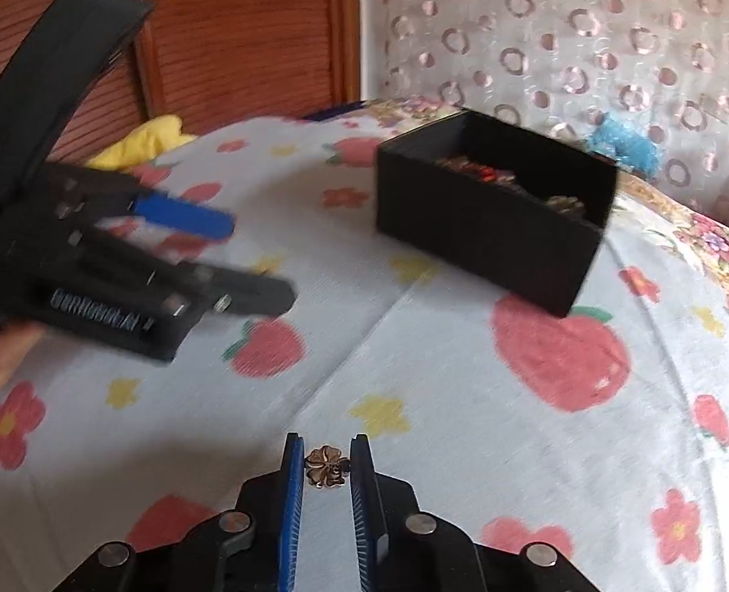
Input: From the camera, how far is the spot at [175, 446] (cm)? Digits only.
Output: 13.3
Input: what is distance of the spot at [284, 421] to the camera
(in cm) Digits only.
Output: 14.4
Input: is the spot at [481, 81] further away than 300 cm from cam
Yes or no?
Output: no
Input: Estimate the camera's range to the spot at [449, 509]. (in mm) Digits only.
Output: 119
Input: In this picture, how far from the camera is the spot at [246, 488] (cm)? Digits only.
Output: 8.5
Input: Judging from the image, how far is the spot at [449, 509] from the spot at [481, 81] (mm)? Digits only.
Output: 2160
